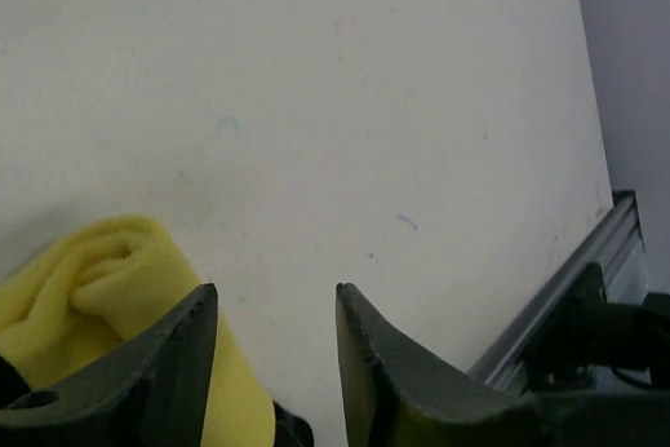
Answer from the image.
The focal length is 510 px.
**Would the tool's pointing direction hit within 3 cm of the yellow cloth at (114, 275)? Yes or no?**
No.

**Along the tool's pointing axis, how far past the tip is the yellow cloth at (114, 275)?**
1.0 cm.

